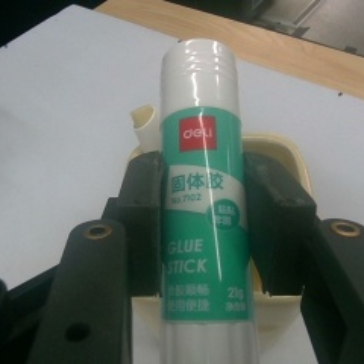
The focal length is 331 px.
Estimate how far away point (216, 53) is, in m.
0.12
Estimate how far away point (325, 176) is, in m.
0.27
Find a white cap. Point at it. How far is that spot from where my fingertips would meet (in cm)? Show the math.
Where the fingertips would meet: pixel (204, 201), depth ≈ 11.2 cm
White cap: pixel (199, 64), depth ≈ 11.2 cm
Ahead = object depth − fingertip depth = 11.2 − 11.2 = 0.0 cm
Right of the fingertips ≈ -0.2 cm
Down from the fingertips ≈ -4.6 cm
Distance = √(ahead² + right² + down²) = √(0.0² + (-0.2)² + (-4.6)²) = 4.6 cm
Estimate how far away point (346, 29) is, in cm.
163.6
